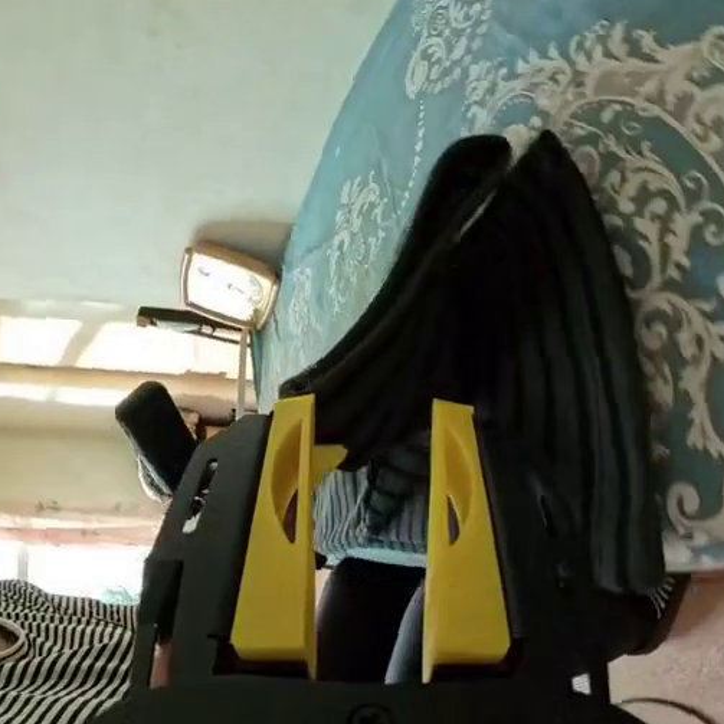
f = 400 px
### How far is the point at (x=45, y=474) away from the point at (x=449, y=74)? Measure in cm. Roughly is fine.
412cm

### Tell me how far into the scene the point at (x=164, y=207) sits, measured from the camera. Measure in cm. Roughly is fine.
119cm

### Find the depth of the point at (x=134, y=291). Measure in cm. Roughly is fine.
156cm

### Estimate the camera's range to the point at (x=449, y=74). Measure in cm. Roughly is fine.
45cm

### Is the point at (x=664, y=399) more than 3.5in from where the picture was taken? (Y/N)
Y

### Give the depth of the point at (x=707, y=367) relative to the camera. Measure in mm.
157mm

